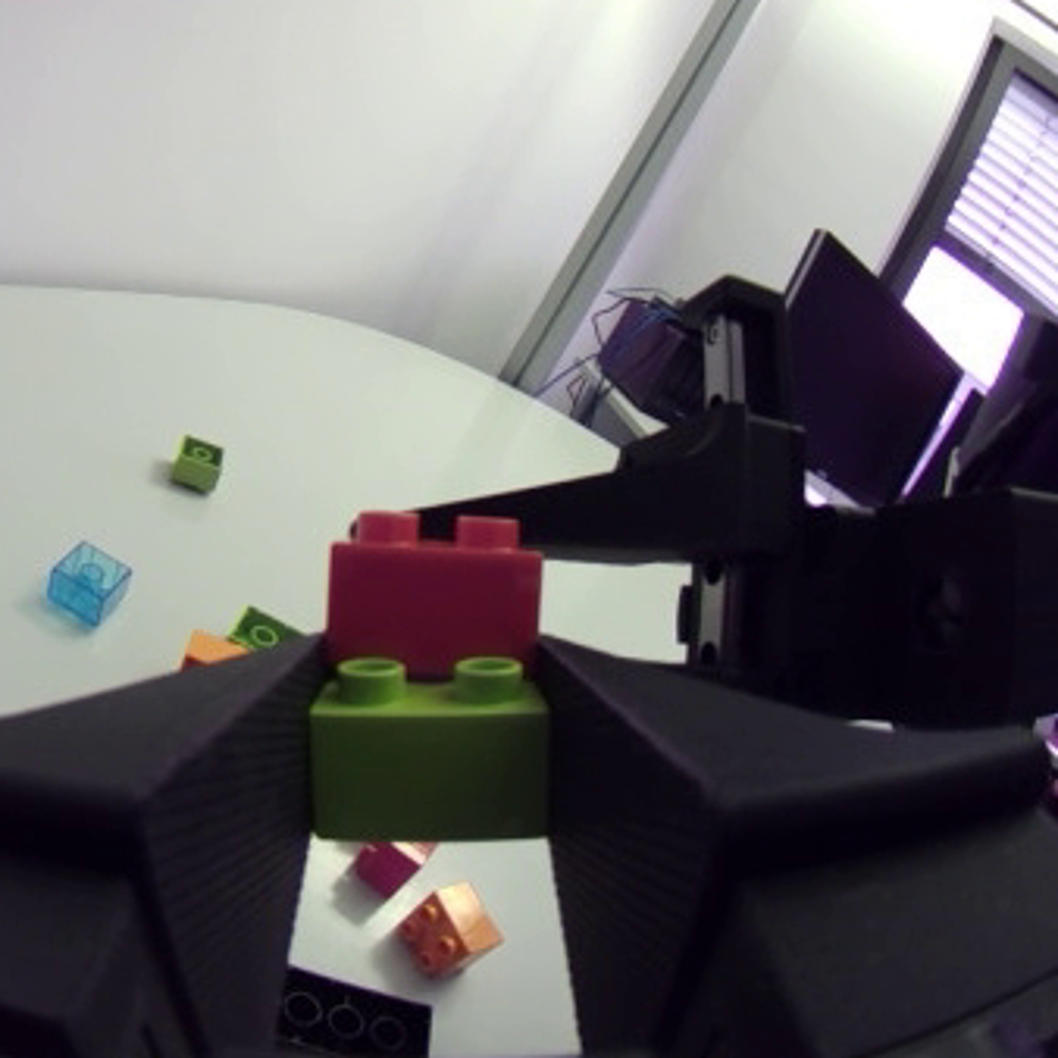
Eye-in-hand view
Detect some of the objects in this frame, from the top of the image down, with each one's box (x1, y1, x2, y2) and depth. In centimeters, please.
1. black computer monitor: [783, 232, 961, 507], 133.1 cm
2. translucent blue toy brick: [47, 542, 131, 626], 31.6 cm
3. orange toy brick: [394, 883, 504, 977], 23.3 cm

